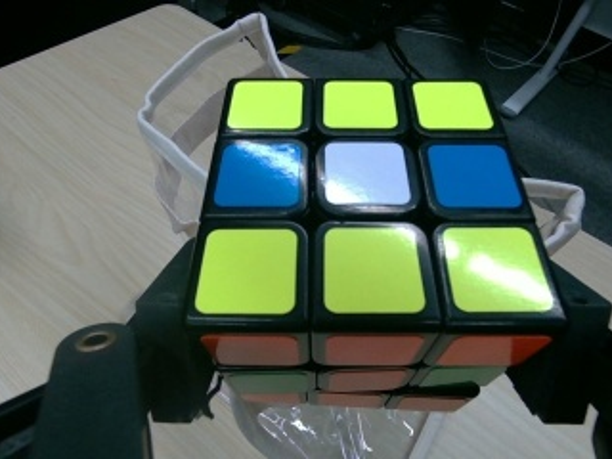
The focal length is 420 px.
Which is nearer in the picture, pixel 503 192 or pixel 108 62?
pixel 503 192

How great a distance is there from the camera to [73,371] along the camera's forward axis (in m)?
0.059

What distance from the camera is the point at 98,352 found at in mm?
63

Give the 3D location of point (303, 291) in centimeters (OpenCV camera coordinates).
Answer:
(0.0, 1.0, 6.5)

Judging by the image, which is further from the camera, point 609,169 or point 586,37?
point 586,37

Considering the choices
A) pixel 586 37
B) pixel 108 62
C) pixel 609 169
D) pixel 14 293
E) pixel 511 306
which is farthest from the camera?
pixel 586 37

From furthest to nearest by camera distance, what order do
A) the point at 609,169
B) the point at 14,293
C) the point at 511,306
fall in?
the point at 609,169
the point at 14,293
the point at 511,306

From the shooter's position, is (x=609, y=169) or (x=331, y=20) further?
(x=331, y=20)

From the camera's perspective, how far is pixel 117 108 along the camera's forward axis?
0.482 metres

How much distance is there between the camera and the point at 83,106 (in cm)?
47.9

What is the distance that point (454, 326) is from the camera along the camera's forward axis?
6.3 cm

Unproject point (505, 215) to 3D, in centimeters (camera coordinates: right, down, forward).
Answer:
(3.5, -0.3, 7.2)

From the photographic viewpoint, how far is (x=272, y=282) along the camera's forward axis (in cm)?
6.6

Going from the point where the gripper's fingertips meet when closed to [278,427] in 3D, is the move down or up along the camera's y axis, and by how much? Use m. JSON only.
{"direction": "down", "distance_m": 0.137}

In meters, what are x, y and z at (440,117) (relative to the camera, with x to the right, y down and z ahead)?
(0.027, -0.023, 0.084)

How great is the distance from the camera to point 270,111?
0.285 feet

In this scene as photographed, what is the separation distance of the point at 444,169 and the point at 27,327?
35.8 cm

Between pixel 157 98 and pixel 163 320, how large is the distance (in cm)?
19.1

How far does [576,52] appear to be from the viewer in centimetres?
180.4

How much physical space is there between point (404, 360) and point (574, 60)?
2231 millimetres

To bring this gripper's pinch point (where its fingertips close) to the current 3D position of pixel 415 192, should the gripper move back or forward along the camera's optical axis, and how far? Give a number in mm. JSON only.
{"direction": "back", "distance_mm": 37}

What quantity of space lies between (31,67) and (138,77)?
12.6 cm

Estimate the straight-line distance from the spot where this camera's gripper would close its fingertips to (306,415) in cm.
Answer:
23.5

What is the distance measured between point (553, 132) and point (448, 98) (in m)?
1.759

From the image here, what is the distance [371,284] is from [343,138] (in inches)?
1.23

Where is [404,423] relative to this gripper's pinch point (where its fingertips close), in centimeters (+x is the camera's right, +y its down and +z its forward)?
(6.2, 13.9, 19.7)

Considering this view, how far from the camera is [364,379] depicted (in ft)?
0.276
